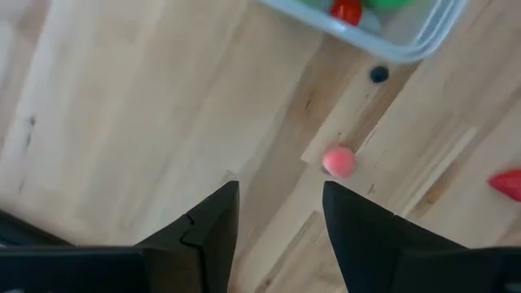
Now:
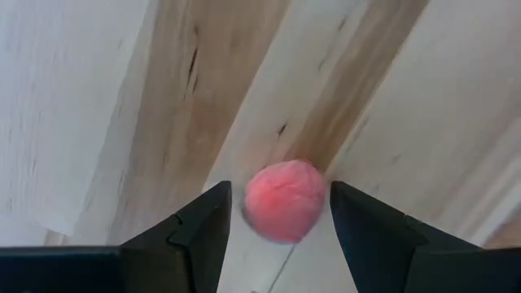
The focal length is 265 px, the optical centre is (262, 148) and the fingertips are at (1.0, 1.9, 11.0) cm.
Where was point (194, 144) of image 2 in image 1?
[302, 135]
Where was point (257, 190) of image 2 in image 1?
[329, 157]
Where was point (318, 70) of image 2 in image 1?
[356, 112]
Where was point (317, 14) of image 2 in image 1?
[358, 91]
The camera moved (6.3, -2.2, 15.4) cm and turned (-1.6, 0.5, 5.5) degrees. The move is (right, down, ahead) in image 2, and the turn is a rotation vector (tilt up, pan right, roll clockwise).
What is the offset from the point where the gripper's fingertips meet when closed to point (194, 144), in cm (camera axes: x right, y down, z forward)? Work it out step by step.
Same point in image 1: (302, 135)
Lens distortion: small
Corrected for the turn = (302, 135) rotated by (1.6, -0.5, -5.5) degrees = (298, 124)
Disparity in x = 298 - 194 = 104 px
Pixels from centre = 298 - 262 = 36 px
Depth = (focal length · move right - pixels from centre · move ahead) / disparity = (265 · 6.3 - 36 · 15.4) / 104 = (1669.5 - 554.4) / 104 = 1115.1 / 104 = 10.7 cm
Right of the camera = (x - centre x) · depth / focal length = (194 - 262) · 10.7 / 265 = -2.7 cm
Down from the camera = (y - centre y) · depth / focal length = (144 - 148) · 10.7 / 265 = -0.2 cm
From the fingertips = (right, down, depth) - fingertips = (-2.7, -0.2, 10.7) - (1.0, 1.9, 11.0) = (-3.7, -2.1, -0.3) cm
Between the fingers? no
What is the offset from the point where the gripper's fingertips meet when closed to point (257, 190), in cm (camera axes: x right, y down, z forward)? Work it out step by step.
Same point in image 1: (329, 157)
Lens distortion: small
Corrected for the turn = (329, 157) rotated by (1.6, -0.5, -5.5) degrees = (327, 143)
Disparity in x = 327 - 257 = 70 px
Pixels from centre = 327 - 262 = 65 px
Depth = (focal length · move right - pixels from centre · move ahead) / disparity = (265 · 6.3 - 65 · 15.4) / 70 = (1669.5 - 1001) / 70 = 668.5 / 70 = 9.6 cm
Right of the camera = (x - centre x) · depth / focal length = (257 - 262) · 9.6 / 265 = -0.2 cm
Down from the camera = (y - centre y) · depth / focal length = (190 - 148) · 9.6 / 265 = 1.5 cm
From the fingertips = (right, down, depth) - fingertips = (-0.2, 1.5, 9.6) - (1.0, 1.9, 11.0) = (-1.2, -0.4, -1.4) cm
Between the fingers? yes
